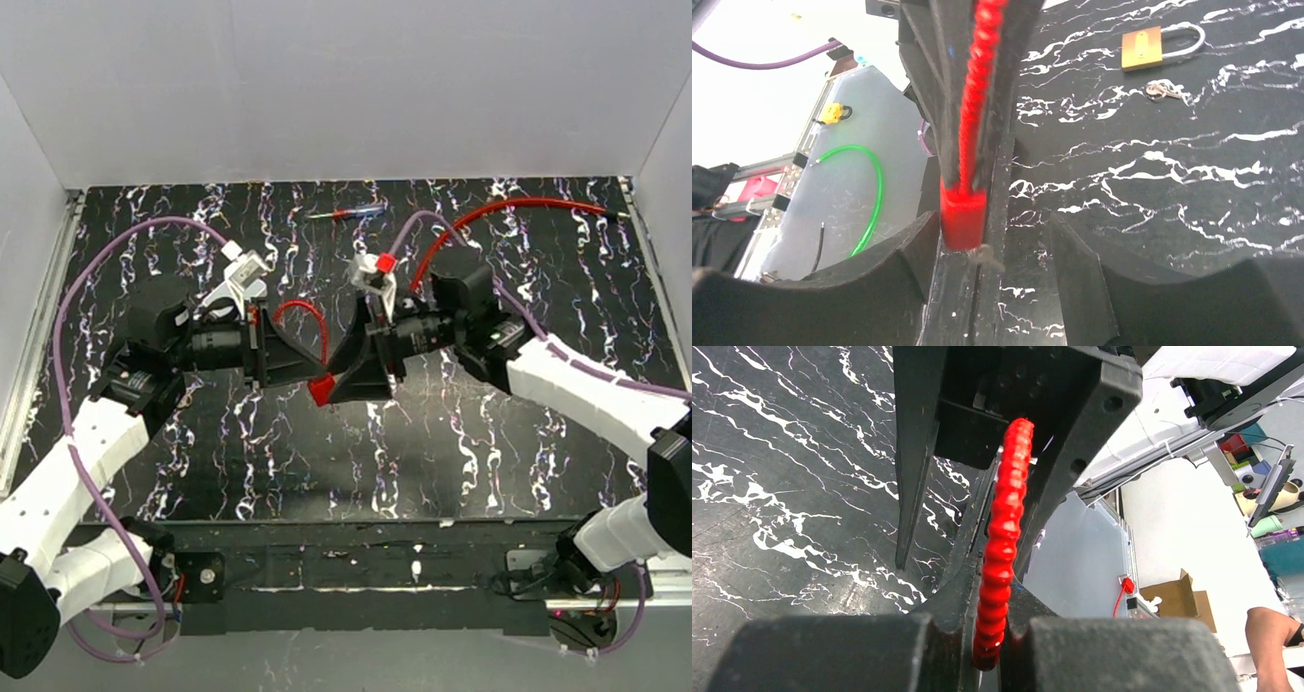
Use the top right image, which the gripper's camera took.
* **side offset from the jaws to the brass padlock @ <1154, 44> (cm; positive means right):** 21.4
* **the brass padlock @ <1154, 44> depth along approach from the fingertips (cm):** 31.6
